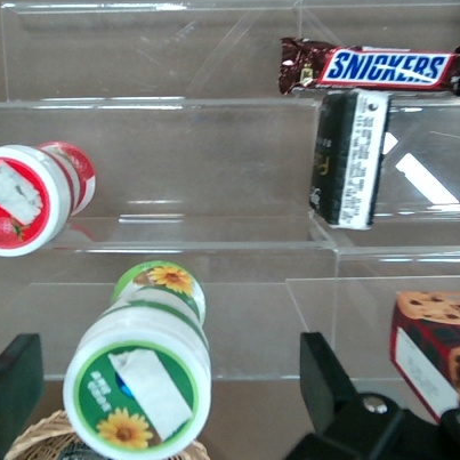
[request] Would the tool's pointing direction hit within 5 cm of the red-bodied bottle near 18,198?
[reply] no
[request] Could you tell me how far to the left or right the green gum near 142,377 is from the fingers (cm)? Round it.
[reply] That's 1 cm to the left.
[request] The red-bodied bottle near 18,198 — how far ahead of the fingertips along the approach axis (cm)? Round it.
[reply] Around 6 cm forward.
[request] What distance is the green gum near 142,377 from the camera at (cm)? Round it.
[reply] Depth: 16 cm.
